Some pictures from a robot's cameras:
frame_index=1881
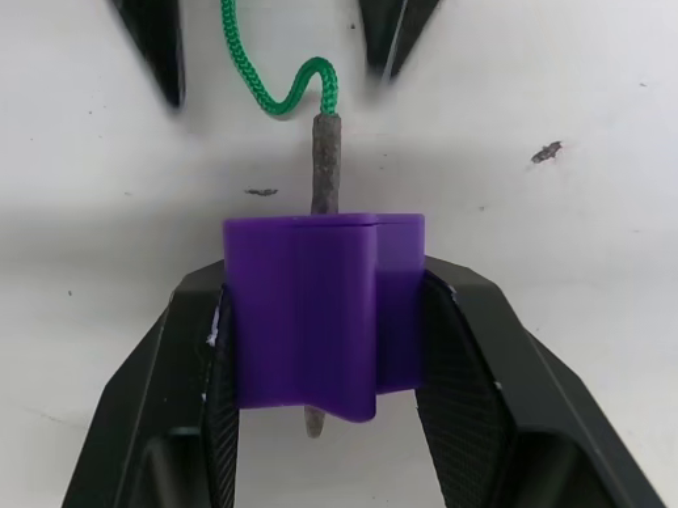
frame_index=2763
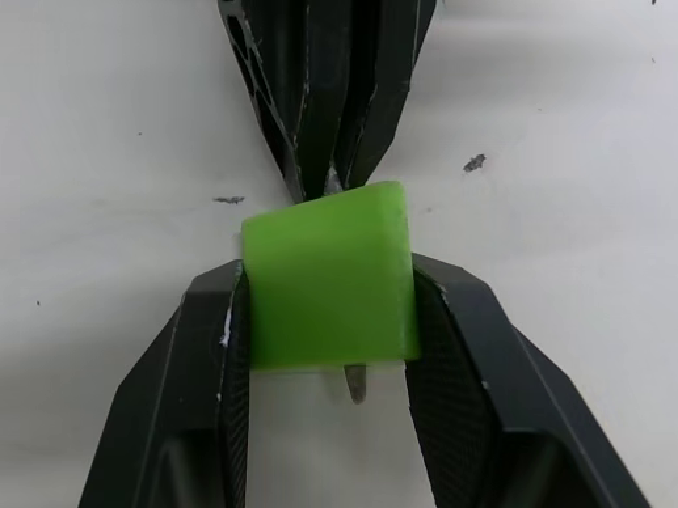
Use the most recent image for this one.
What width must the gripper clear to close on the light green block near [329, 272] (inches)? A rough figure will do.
1 inch
